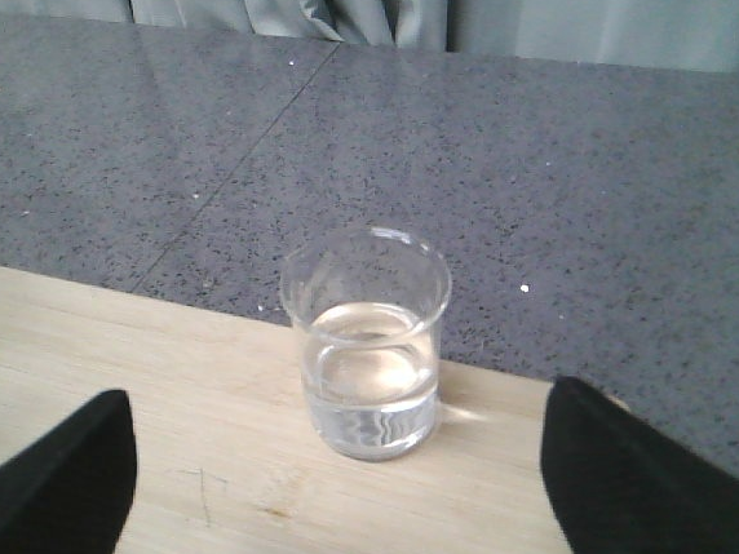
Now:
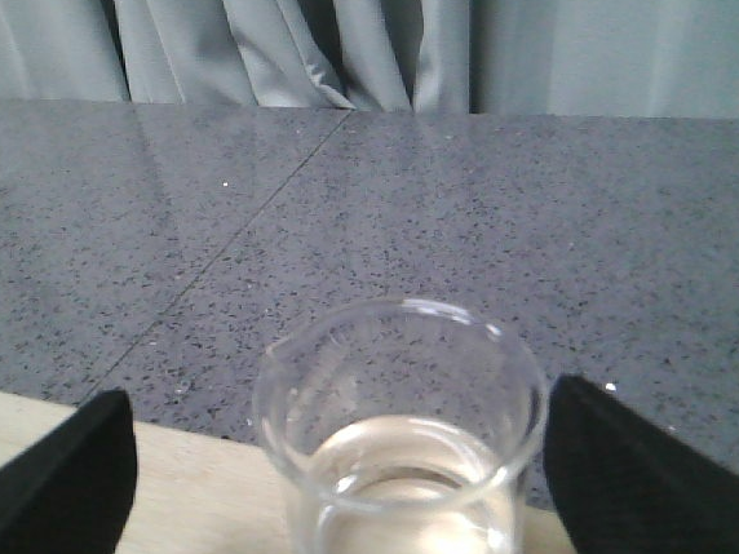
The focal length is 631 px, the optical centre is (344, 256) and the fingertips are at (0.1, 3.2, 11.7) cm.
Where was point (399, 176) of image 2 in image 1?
[380, 111]
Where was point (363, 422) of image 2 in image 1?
[345, 305]
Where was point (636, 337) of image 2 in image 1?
[549, 253]
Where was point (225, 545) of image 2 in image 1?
[251, 382]
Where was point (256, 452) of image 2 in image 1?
[269, 326]
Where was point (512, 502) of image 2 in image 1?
[429, 346]
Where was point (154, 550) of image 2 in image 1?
[205, 385]
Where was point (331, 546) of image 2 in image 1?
[326, 369]
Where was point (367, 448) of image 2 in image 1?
[348, 321]
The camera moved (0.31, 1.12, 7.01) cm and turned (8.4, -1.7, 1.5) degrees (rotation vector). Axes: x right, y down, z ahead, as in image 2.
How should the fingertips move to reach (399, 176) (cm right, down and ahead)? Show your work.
In image 1: (380, 111)
Lens distortion: small
Corrected for the turn = (380, 111) rotated by (-8.4, 1.7, -1.5) degrees = (395, 205)
Shift in y = 205 - 176 = 29 px
Pixels from centre = 205 - 256 = -51 px
Depth = (focal length · move down - pixels from centre · move ahead) / shift = (631 · 1.12 - (-51) · 7.01) / 29 = (706.72 - (-357.51)) / 29 = 1064.23 / 29 = 36.7 cm
Right of the camera = (x - centre x) · depth / focal length = (399 - 344) · 36.7 / 631 = 3.2 cm
Down from the camera = (y - centre y) · depth / focal length = (176 - 256) · 36.7 / 631 = -4.7 cm
Offset = (right, down, depth) - fingertips = (3.2, -4.7, 36.7) - (0.1, 3.2, 11.7) = (3.1, -7.9, 25.0) cm
If I closed now, would that point be between the fingertips? no
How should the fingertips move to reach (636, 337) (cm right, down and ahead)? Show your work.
In image 1: (549, 253)
Lens distortion: small
Corrected for the turn = (549, 253) rotated by (-8.4, 1.7, -1.5) degrees = (573, 341)
Shift in x = 573 - 636 = -63 px
Pixels from centre = 573 - 344 = 229 px
Depth = (focal length · move right - pixels from centre · move ahead) / shift = (631 · 0.31 - 229 · 7.01) / (-63) = (195.61 - 1605.29) / (-63) = -1409.68 / (-63) = 22.4 cm
Right of the camera = (x - centre x) · depth / focal length = (636 - 344) · 22.4 / 631 = 10.4 cm
Down from the camera = (y - centre y) · depth / focal length = (337 - 256) · 22.4 / 631 = 2.9 cm
Offset = (right, down, depth) - fingertips = (10.4, 2.9, 22.4) - (0.1, 3.2, 11.7) = (10.3, -0.3, 10.7) cm
If I closed now, would that point be between the fingertips? no
